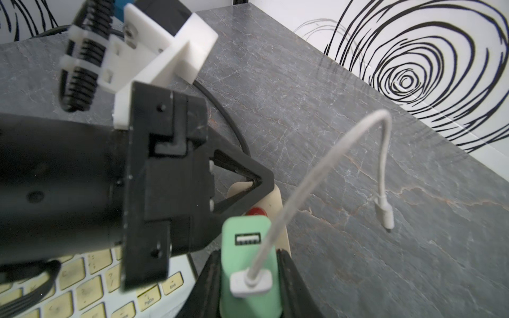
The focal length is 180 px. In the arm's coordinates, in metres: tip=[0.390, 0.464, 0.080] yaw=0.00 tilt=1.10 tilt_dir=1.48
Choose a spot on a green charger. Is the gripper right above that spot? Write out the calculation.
Green charger: pixel (244, 230)
Going straight down, the gripper lands at: (250, 259)
Error right in the picture ≈ -0.006 m
Error up in the picture ≈ 0.009 m
Picture right, in the arm's axes = (cos(yaw), sin(yaw)) = (cos(0.00), sin(0.00)) = (1.000, 0.000)
Picture up, in the arm's axes = (-sin(yaw), cos(yaw)) = (0.000, 1.000)
Move = error right × picture right + error up × picture up = -0.006 × (1.000, 0.000) + 0.009 × (0.000, 1.000) = (-0.006, 0.009) m
Target = tip + move = (0.390, 0.464) + (-0.006, 0.009) = (0.384, 0.473) m
Length of the move = √((-0.006)² + 0.009²) = 0.011 m
Lined up (within 0.02 m)? 0.011 < 0.02, so yes
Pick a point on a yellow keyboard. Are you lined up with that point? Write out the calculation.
Yellow keyboard: pixel (85, 294)
Going straight down, the gripper lands at: (250, 259)
Error right in the picture ≈ -0.104 m
Error up in the picture ≈ -0.016 m
Picture right, in the arm's axes = (cos(yaw), sin(yaw)) = (cos(0.00), sin(0.00)) = (1.000, 0.000)
Picture up, in the arm's axes = (-sin(yaw), cos(yaw)) = (0.000, 1.000)
Move = error right × picture right + error up × picture up = -0.104 × (1.000, 0.000) + (-0.016) × (0.000, 1.000) = (-0.104, -0.016) m
Target = tip + move = (0.390, 0.464) + (-0.104, -0.016) = (0.286, 0.448) m
Length of the move = √((-0.104)² + (-0.016)²) = 0.105 m
Lined up (within 0.02 m)? 0.105 ≥ 0.02, so no
